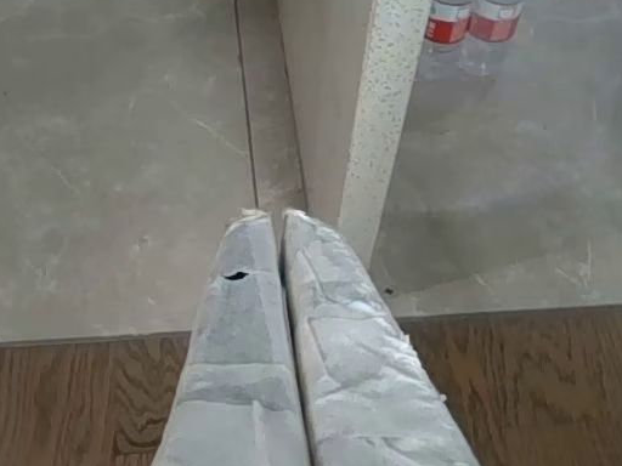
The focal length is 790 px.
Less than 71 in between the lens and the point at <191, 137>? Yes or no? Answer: yes
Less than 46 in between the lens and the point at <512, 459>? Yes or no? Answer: yes
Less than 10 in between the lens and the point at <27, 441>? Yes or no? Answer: no
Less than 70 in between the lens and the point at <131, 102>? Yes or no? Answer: yes
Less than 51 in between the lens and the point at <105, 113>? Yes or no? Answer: yes
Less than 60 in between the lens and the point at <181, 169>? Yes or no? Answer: yes
